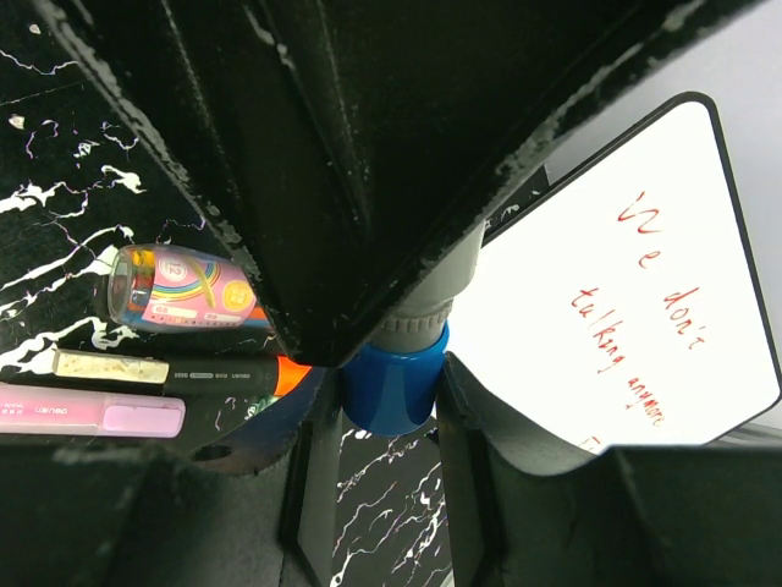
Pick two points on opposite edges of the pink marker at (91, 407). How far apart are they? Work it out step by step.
True span ≈ 2.3 cm
Edge pixels: (90, 434), (93, 391)
Span in the image = √((93 − 90)² + (434 − 391)²) = 43 px
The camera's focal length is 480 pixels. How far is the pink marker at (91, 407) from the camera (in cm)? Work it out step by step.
Depth = focal length × true span ÷ span in the image = 480 × 2.3 ÷ 43 = 25.7 cm
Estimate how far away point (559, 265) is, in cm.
35.6
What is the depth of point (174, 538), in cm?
3.8
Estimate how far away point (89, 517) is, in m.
0.03
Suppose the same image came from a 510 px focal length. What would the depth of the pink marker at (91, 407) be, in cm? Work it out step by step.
Depth = focal length × true span ÷ span in the image = 510 × 2.3 ÷ 43 = 27.3 cm
